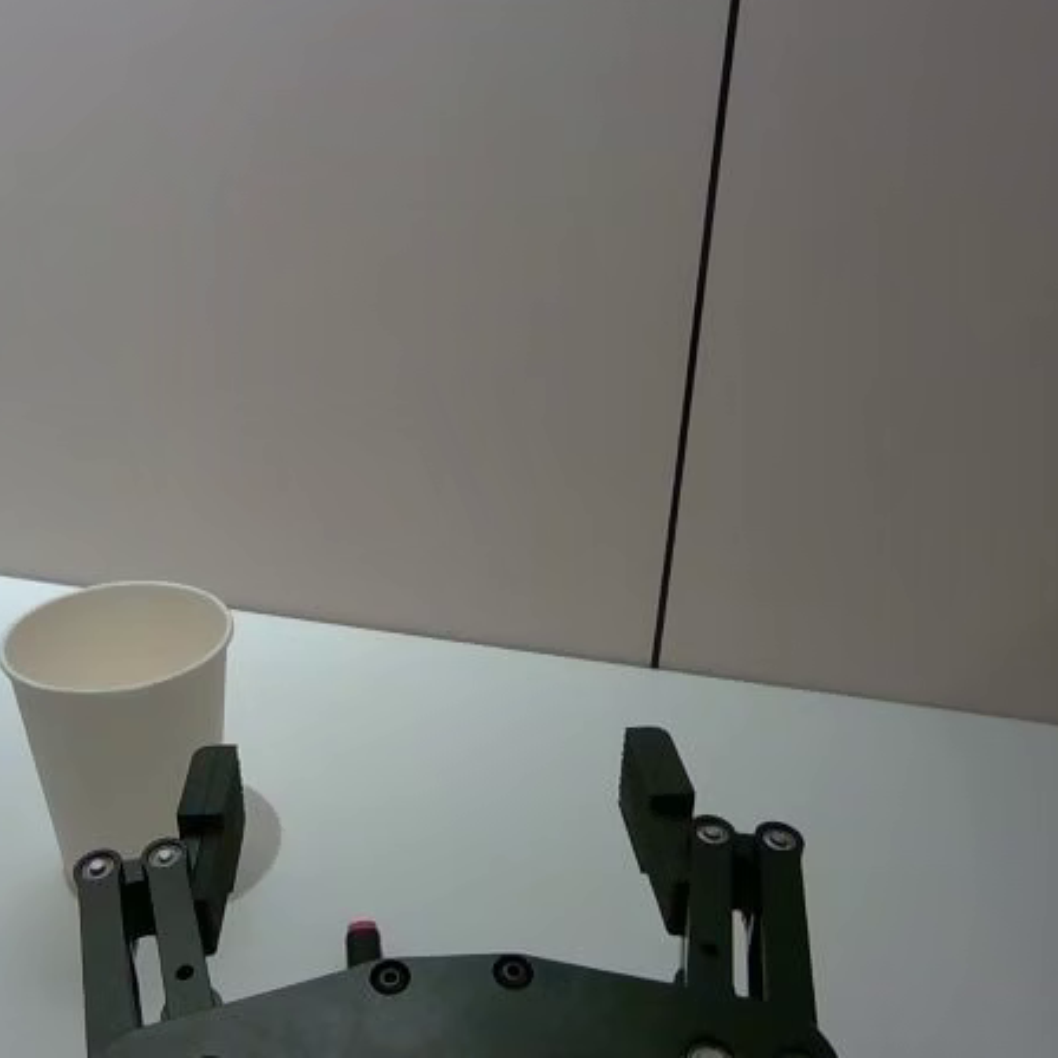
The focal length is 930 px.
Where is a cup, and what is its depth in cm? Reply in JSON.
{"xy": [112, 667], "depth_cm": 40.4}
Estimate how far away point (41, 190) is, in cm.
54.8
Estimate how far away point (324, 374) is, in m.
0.545
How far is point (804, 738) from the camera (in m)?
0.488
